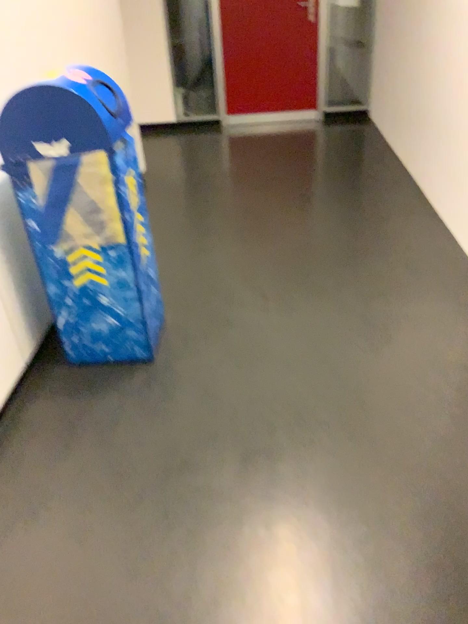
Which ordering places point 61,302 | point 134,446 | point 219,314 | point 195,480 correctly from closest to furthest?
point 195,480
point 134,446
point 61,302
point 219,314

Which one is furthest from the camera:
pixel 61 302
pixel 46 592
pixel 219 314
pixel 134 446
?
pixel 219 314

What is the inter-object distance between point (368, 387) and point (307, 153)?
3120 millimetres

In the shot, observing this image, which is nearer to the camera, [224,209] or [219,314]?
[219,314]

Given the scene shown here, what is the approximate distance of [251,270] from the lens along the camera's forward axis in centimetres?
281

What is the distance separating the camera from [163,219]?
11.4 ft

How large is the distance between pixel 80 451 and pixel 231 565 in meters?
0.68

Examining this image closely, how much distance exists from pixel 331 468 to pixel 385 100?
3.83 m

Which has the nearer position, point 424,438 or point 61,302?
point 424,438

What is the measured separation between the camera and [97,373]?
7.04ft

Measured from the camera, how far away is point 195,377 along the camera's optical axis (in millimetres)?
2078

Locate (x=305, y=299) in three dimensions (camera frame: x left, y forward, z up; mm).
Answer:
(-348, 2527, 26)

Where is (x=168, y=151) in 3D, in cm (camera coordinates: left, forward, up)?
(60, 480, 142)

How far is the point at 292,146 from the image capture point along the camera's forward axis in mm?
4840

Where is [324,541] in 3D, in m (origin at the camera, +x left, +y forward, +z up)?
(-0.25, 1.44, -0.65)

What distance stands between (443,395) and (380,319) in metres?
0.53

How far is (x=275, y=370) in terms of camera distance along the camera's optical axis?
6.84 feet

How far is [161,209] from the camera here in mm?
3627

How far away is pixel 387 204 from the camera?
345cm

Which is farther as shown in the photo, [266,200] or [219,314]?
[266,200]

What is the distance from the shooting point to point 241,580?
1364 mm

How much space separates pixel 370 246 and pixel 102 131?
5.76 ft

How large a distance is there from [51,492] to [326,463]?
88 centimetres
